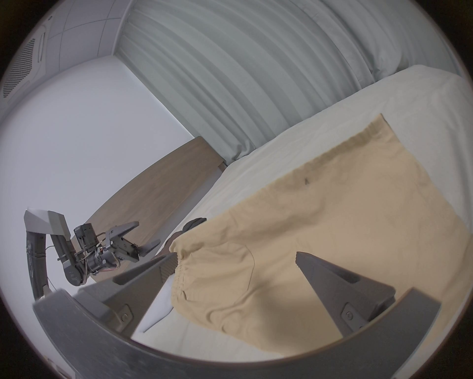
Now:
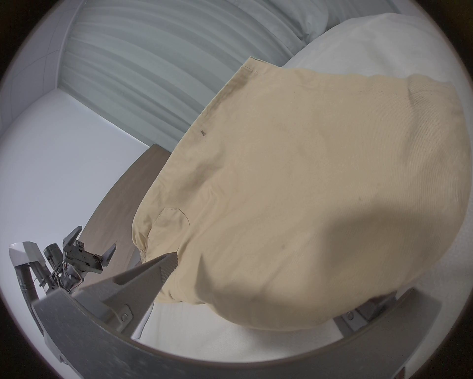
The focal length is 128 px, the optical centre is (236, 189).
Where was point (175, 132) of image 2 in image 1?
[224, 132]
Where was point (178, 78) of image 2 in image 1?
[241, 79]
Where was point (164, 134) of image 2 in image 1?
[212, 130]
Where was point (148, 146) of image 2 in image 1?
[193, 136]
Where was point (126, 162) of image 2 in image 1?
[168, 146]
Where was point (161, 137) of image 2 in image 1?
[208, 132]
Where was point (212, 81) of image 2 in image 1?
[275, 92]
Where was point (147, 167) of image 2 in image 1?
[187, 158]
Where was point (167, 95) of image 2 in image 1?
[225, 93]
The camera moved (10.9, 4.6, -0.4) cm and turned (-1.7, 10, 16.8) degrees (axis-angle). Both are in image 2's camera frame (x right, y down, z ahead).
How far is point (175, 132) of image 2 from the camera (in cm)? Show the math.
Match in image 1: (224, 132)
Lens distortion: too large to triangulate
Estimated depth ≈ 109.0 cm
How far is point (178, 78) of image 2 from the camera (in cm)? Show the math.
Match in image 1: (241, 79)
Lens distortion: too large to triangulate
Estimated depth ≈ 74.4 cm
